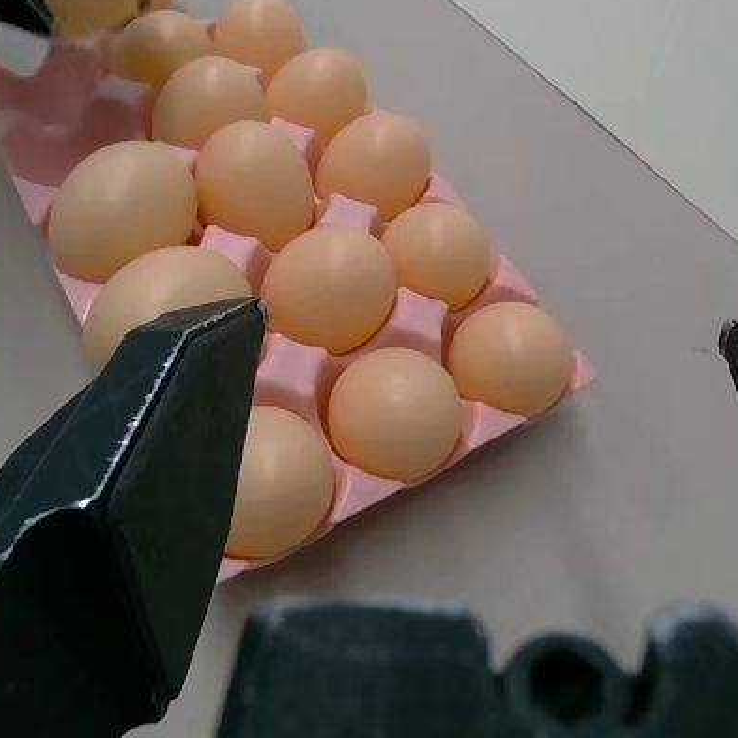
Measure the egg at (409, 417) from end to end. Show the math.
Real size ≈ 3.7 cm
Edges: (333, 392), (458, 434)
Size in the image = √((458 - 333)² + (434 - 392)²) = 132 px
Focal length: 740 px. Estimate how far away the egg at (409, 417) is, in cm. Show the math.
Distance from the camera = focal length × real size / size in the image = 740 × 3.7 / 132 = 20.7 cm
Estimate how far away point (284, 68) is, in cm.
30.2
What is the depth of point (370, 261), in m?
0.233
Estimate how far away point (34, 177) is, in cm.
25.0
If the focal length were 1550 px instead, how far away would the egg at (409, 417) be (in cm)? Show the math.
Distance from the camera = focal length × real size / size in the image = 1550 × 3.7 / 132 = 43.4 cm
